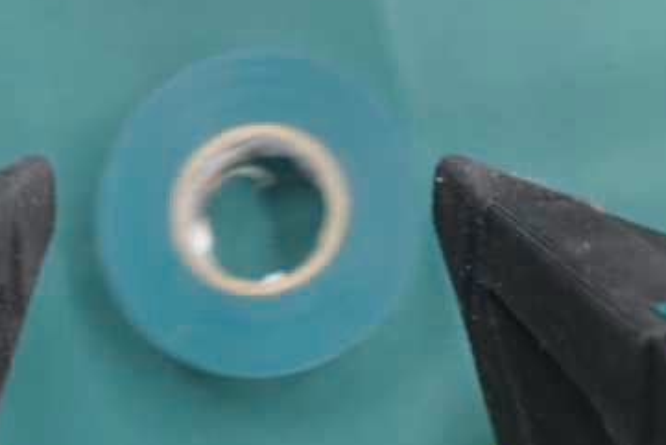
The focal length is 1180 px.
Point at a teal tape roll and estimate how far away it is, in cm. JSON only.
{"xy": [244, 106], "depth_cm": 26.1}
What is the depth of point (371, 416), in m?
0.26
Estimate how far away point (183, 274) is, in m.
0.26
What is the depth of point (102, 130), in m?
0.28
